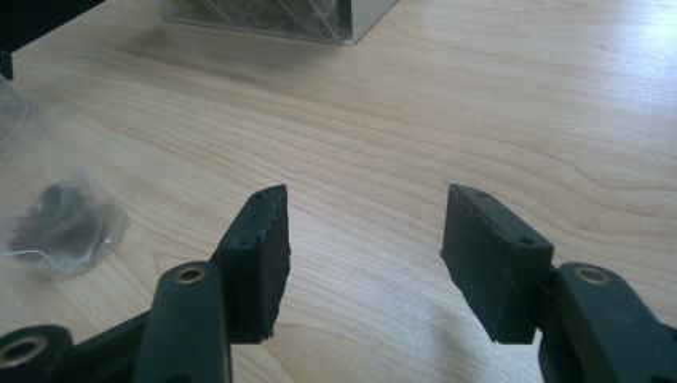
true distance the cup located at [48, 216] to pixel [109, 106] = 16.0 cm
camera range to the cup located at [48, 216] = 16.2 cm
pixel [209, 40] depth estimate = 32.8 cm
